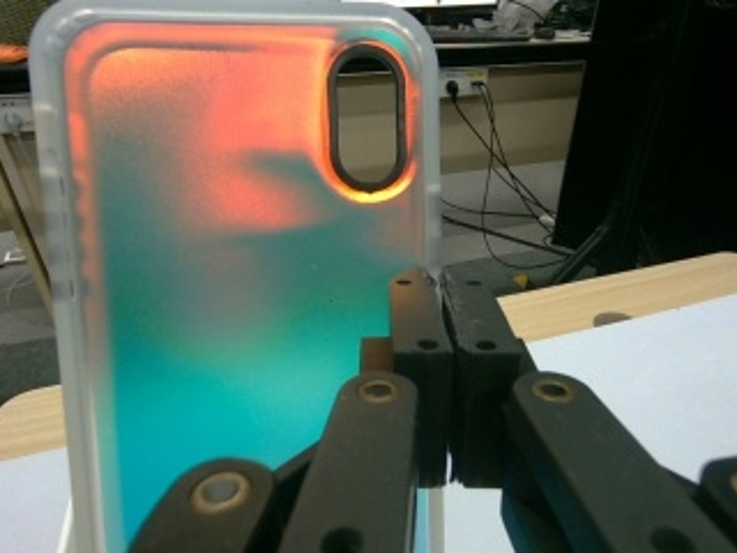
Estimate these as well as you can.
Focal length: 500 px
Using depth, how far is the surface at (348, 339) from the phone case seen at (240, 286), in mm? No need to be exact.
Estimated: 32 millimetres.
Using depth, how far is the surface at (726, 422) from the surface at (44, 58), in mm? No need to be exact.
Estimated: 417 millimetres.
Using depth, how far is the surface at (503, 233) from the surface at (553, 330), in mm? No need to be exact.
Estimated: 1455 millimetres.
